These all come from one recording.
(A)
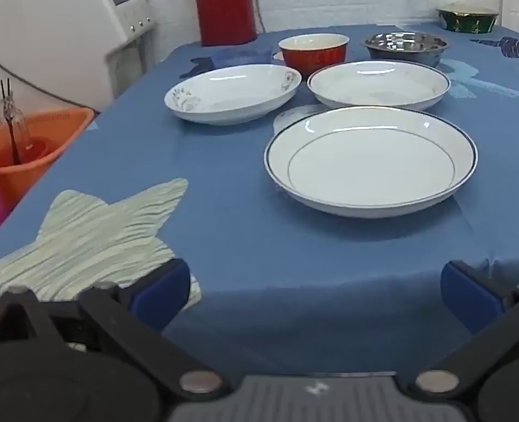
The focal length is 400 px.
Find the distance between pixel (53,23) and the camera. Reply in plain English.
Maybe 0.739 meters.
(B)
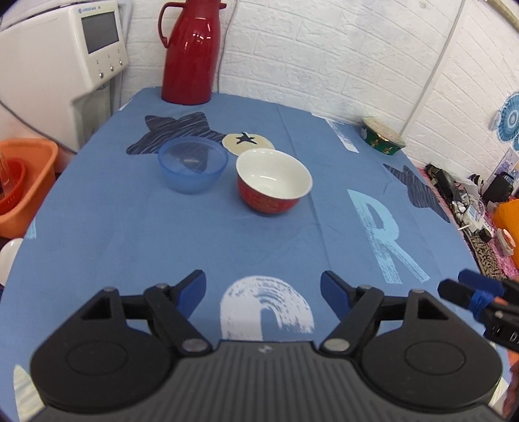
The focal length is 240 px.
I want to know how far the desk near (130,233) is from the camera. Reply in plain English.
Its depth is about 0.256 meters.
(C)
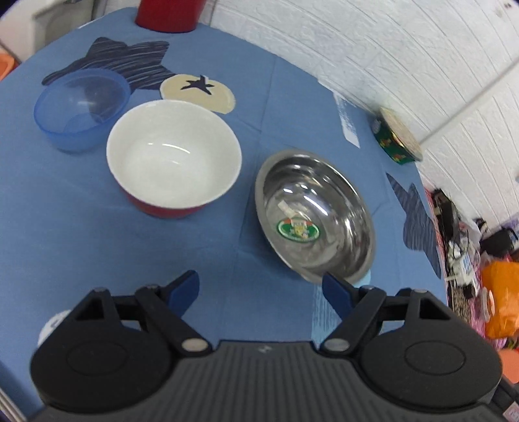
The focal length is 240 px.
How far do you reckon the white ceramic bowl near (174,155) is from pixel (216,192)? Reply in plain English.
Roughly 0.075 meters in a straight line.
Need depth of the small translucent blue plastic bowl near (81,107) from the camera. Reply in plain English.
It's roughly 0.189 meters from the lens.
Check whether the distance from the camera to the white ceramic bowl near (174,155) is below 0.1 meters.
No.
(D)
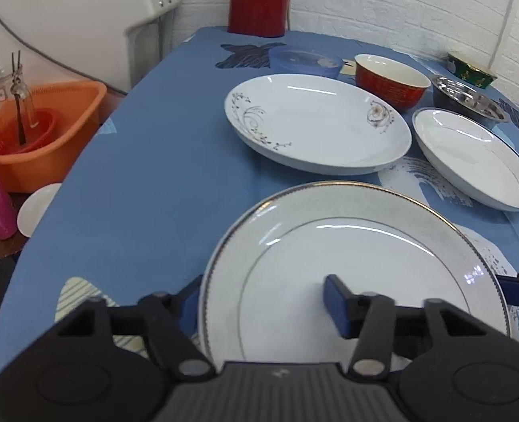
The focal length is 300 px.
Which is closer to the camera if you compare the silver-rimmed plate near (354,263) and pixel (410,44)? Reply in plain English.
The silver-rimmed plate near (354,263), by the look of it.
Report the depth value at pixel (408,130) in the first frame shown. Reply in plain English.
0.364 meters or so.
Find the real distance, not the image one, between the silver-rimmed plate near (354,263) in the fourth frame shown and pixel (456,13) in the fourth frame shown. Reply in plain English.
I'd say 0.865 meters.
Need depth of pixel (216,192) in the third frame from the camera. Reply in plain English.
The depth is 0.171 meters.
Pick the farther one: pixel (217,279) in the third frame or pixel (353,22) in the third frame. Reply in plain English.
The more distant is pixel (353,22) in the third frame.
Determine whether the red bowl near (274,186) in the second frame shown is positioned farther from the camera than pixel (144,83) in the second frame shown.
No.
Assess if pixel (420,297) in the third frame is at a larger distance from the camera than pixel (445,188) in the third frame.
No.
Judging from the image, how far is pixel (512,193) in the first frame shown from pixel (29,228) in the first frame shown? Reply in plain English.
0.435 meters
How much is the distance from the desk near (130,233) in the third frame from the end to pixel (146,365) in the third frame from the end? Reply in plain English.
My estimate is 0.249 meters.
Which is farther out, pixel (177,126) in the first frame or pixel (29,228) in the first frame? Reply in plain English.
Pixel (177,126) in the first frame is the farther one.
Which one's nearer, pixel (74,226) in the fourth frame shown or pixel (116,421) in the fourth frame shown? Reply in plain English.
The nearer one is pixel (116,421) in the fourth frame shown.
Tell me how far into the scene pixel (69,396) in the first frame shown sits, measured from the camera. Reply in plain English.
It's roughly 0.057 meters from the lens.
